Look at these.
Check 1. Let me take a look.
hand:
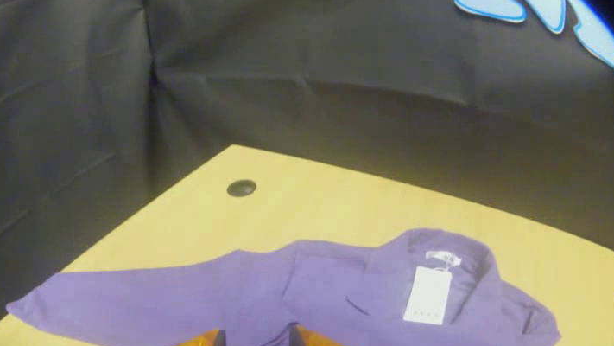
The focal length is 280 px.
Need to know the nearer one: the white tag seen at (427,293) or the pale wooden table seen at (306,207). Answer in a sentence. The white tag is closest.
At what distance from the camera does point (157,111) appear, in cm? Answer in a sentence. It's 88.6 cm away.
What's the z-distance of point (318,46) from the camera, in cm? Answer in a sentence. The depth is 47.6 cm.
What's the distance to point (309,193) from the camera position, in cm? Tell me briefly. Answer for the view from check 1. 48.1 cm, roughly.
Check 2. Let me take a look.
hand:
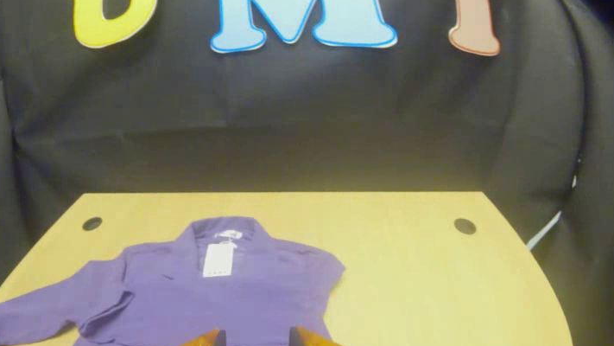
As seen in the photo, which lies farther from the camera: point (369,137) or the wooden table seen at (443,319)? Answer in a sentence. My answer is point (369,137).
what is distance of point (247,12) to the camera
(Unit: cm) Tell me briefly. Somewhere near 45.9 cm.
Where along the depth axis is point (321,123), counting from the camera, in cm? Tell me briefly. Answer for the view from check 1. Maybe 56.4 cm.
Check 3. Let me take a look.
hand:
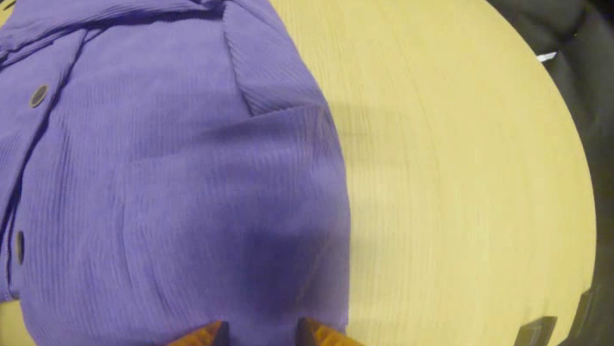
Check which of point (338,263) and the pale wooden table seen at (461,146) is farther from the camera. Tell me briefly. Farther: the pale wooden table seen at (461,146)
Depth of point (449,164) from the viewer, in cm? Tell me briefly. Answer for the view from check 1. Roughly 45.6 cm.
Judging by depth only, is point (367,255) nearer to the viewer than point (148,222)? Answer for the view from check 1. yes
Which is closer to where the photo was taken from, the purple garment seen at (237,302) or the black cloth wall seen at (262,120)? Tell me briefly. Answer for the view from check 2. Going with the purple garment.
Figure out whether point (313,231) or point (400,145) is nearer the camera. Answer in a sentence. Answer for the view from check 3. It looks like point (313,231) is nearer.
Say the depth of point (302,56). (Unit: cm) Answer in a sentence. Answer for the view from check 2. Point (302,56) sits about 50.6 cm away.
